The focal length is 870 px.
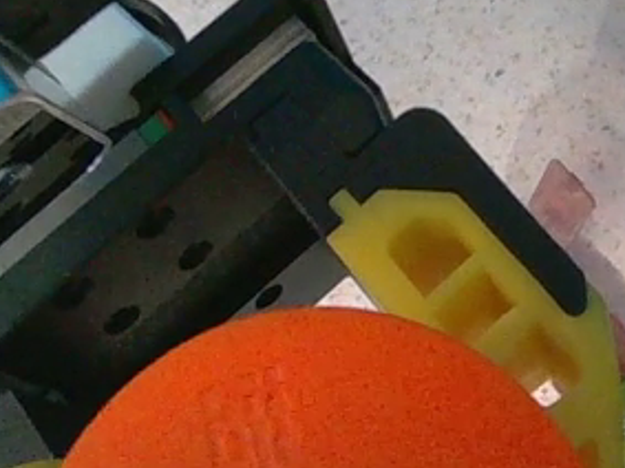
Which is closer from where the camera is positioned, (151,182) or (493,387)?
(493,387)

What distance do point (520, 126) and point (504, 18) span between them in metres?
0.061

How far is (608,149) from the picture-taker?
401mm

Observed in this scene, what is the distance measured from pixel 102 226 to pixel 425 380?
2.93 inches

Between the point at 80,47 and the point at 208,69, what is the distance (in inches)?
0.78

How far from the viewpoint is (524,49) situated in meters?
0.429

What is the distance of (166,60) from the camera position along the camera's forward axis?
0.464 feet

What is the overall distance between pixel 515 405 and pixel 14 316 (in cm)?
8.5

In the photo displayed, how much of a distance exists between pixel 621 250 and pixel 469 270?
0.952 feet

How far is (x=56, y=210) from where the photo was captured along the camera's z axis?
0.135m

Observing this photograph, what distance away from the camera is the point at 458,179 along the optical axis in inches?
4.97

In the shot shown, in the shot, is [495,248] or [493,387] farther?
[495,248]

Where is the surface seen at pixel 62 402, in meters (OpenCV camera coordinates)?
(-0.040, 0.027, 0.145)

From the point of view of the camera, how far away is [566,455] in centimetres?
6.9

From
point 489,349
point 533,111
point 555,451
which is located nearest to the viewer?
point 555,451

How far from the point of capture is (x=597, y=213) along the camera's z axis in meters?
0.397

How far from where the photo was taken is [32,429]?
130 mm

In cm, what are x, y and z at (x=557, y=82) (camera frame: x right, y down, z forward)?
(12.2, -7.5, 41.8)

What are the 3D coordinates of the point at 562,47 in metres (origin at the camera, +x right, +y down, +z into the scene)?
(0.126, -0.094, 0.421)

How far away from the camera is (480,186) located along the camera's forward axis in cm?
12.6

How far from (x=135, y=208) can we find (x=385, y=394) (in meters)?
0.072

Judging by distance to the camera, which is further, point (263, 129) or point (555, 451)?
point (263, 129)

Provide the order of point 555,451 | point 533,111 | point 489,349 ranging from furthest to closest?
point 533,111 > point 489,349 > point 555,451
